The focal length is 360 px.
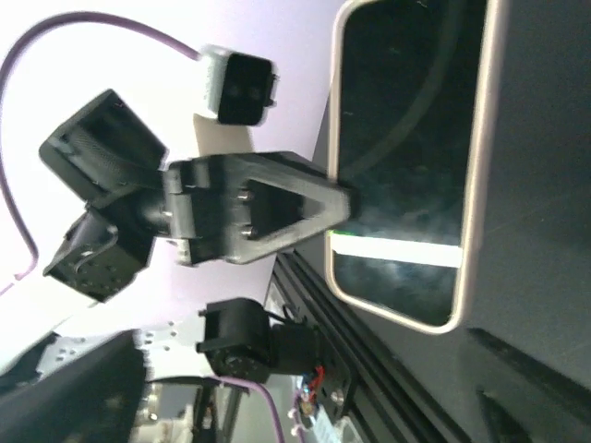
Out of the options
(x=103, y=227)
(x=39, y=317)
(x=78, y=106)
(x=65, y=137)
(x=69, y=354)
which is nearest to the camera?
(x=65, y=137)

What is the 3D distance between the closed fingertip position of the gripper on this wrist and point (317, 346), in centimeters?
37.8

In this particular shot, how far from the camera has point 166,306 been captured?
731 millimetres

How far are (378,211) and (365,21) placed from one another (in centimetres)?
8.7

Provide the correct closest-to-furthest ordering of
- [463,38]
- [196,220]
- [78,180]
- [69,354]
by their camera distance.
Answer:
[463,38] → [196,220] → [78,180] → [69,354]

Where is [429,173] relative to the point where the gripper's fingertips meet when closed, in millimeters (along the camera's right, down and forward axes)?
(55, -54, 56)

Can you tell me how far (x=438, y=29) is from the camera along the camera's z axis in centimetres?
13.9

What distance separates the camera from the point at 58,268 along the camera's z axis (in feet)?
0.969

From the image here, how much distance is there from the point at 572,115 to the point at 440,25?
0.140 metres

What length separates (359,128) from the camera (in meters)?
0.176

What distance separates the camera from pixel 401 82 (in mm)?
155

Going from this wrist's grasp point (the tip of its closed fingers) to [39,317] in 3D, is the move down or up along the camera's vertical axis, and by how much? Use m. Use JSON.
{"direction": "down", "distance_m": 0.055}

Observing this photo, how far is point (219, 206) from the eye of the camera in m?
0.220

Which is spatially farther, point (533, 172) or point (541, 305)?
point (533, 172)

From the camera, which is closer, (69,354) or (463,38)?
(463,38)

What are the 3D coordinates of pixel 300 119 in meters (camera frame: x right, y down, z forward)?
(0.017, -0.204, 0.713)

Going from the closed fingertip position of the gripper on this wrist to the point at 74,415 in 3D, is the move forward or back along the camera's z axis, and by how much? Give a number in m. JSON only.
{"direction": "back", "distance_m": 0.029}

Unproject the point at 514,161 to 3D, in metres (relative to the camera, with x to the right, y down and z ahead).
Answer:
(0.157, -0.043, 0.252)

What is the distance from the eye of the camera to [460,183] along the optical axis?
14.3 centimetres

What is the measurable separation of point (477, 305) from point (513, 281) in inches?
1.34

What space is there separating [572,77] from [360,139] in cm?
15.8

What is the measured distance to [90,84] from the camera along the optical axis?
610mm

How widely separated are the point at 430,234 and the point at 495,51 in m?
0.073

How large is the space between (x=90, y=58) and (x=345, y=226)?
619mm

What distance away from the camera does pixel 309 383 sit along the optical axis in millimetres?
457

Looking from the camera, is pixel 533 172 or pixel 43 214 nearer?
pixel 533 172

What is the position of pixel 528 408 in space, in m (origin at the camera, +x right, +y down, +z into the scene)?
(0.044, 0.035, 0.067)
